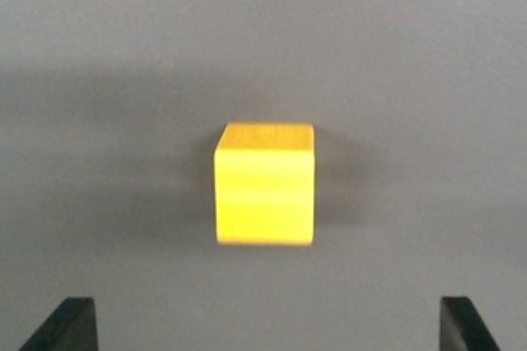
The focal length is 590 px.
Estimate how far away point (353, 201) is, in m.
0.348
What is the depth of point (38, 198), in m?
0.349
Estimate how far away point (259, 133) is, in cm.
31.9
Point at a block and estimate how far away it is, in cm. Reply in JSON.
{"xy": [262, 183], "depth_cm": 28.8}
